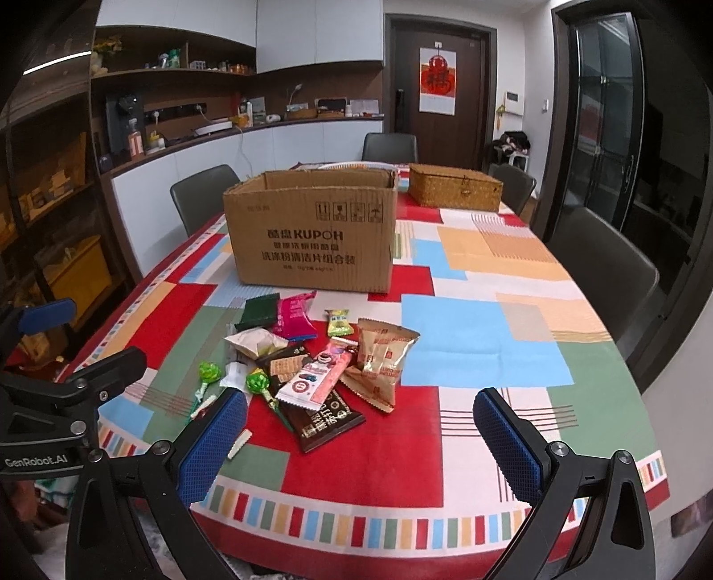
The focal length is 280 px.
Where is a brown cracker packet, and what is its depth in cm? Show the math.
Position in the image: (384, 343)
Edge pixels: (364, 399), (390, 324)
Size in pixels = √((390 − 364)² + (399 − 324)²) = 79 px
Real size ≈ 7.8 cm
Distance = focal length × real size / size in pixels = 280 × 7.8 / 79 = 27.6 cm
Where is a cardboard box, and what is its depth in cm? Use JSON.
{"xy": [317, 228], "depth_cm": 33.4}
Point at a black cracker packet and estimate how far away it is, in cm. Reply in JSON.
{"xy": [315, 428], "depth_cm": 22.2}
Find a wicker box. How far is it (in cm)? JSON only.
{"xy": [434, 186], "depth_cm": 65.9}
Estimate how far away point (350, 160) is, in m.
1.981
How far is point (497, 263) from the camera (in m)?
0.472
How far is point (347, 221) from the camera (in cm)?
32.3
